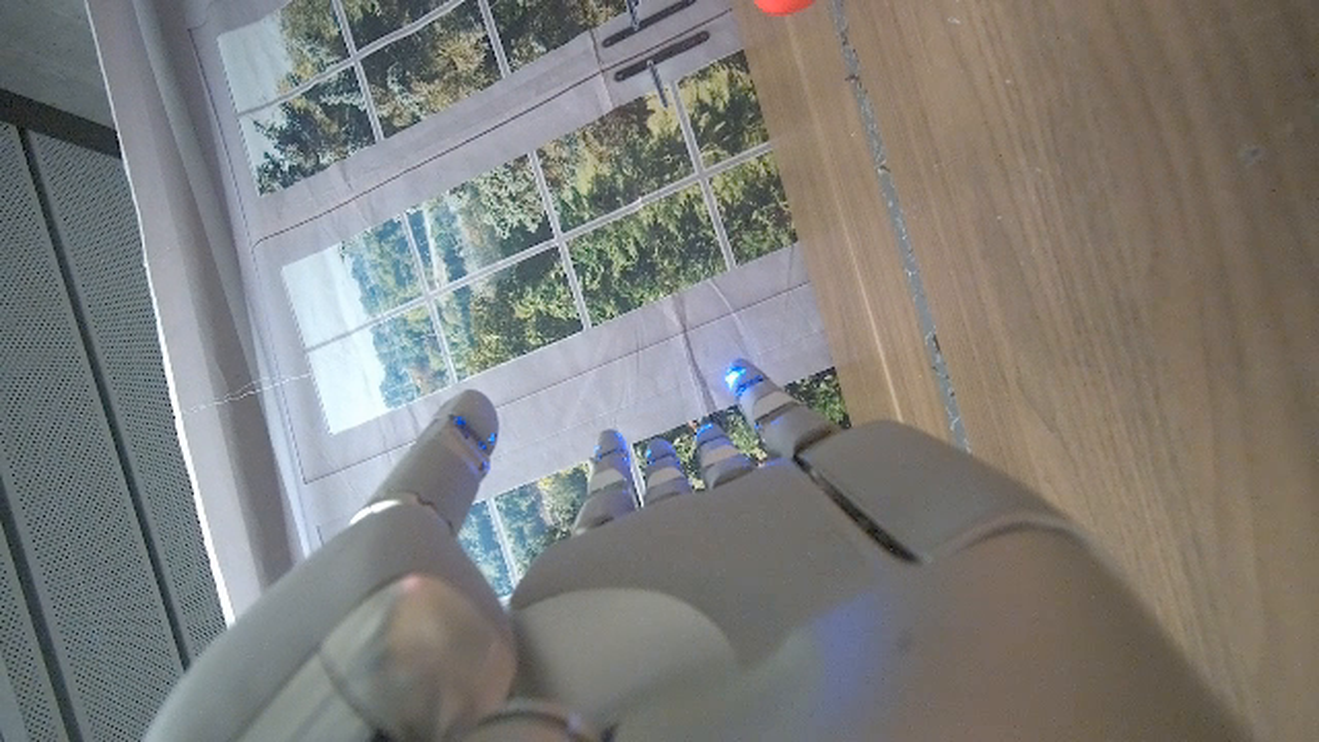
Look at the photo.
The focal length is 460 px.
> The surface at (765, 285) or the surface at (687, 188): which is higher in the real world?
The surface at (687, 188).
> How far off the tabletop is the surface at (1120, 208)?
Approximately 0.0 cm.
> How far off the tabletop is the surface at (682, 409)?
Approximately 19.1 cm.
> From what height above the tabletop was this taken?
Approximately 14.2 cm.
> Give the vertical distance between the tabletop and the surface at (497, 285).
Approximately 38.1 cm.
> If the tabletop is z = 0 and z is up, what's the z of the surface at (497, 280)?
Approximately 37.9 cm.
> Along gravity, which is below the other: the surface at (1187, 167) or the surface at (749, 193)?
The surface at (1187, 167).
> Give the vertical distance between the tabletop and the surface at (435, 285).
Approximately 46.4 cm.
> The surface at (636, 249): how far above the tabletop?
Approximately 19.2 cm.
